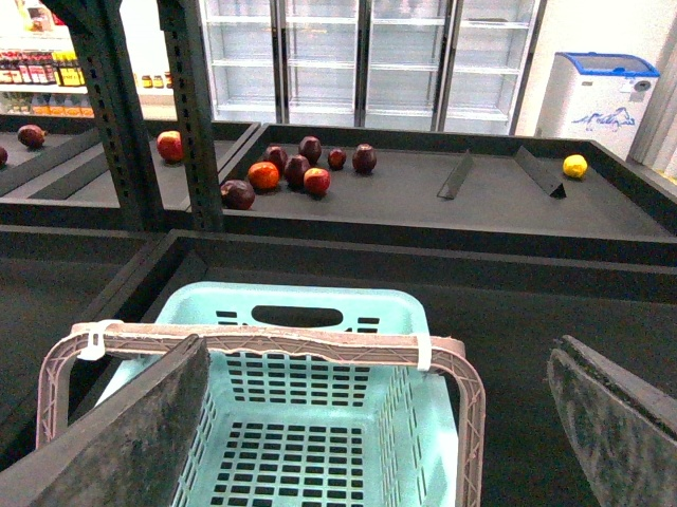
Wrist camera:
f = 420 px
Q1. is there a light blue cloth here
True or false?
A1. false

Q2. handle visible? True or false?
A2. true

Q3. hey which is further back, the spot at [110, 412] or the spot at [662, 199]
A3. the spot at [662, 199]

Q4. At which pixel can you see the basket, and how far away, in centimeters?
A4. [318, 445], 52.4 cm

Q5. If I'm looking through this camera, how far away is the spot at [641, 205]?
A5. 116.1 cm

